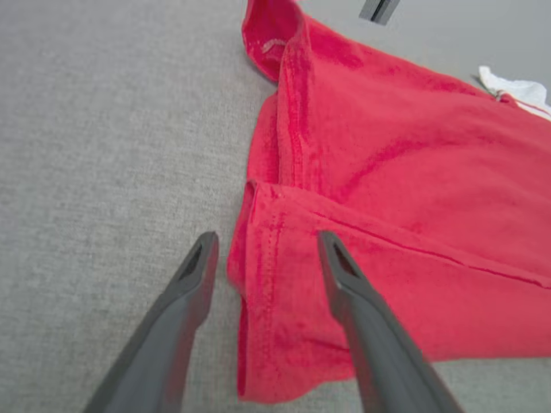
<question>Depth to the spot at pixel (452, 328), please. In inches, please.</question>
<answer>Approximately 5.4 in.</answer>
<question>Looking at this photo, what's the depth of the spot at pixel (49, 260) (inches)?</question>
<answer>Maybe 4.4 in.</answer>
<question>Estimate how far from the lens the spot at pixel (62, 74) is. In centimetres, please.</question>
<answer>Maybe 16.1 cm.</answer>
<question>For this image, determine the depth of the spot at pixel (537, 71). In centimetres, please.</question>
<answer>Roughly 71.2 cm from the viewpoint.</answer>
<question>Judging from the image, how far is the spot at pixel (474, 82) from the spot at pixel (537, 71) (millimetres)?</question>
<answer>Best guess: 646 mm.</answer>
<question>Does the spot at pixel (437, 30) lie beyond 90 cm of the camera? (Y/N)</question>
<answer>N</answer>
